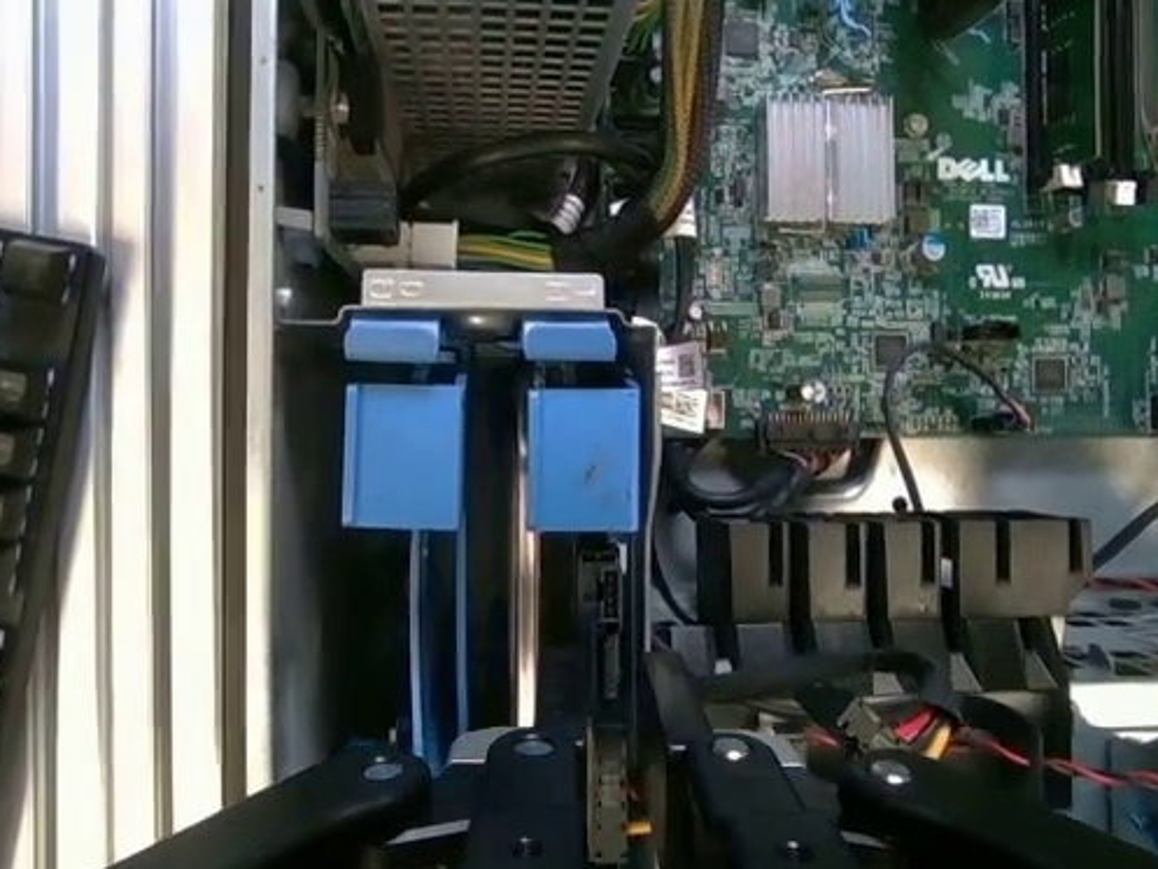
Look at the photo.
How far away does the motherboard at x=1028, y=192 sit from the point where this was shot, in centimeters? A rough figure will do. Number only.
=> 32
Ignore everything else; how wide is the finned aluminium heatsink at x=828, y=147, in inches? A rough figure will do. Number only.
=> 2
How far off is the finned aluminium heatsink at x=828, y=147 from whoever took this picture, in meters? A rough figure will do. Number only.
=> 0.31
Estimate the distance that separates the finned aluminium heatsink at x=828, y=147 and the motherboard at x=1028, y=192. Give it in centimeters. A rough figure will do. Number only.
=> 8
